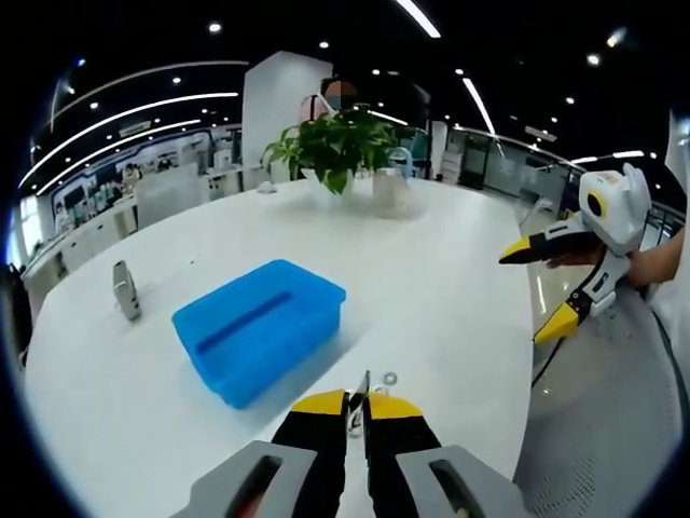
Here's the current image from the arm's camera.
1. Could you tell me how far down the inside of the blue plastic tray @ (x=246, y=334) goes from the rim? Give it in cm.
5.1
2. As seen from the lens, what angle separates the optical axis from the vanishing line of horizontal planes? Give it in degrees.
29
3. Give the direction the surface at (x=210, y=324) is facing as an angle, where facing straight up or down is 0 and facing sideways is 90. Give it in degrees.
81
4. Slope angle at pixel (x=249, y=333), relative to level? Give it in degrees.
2
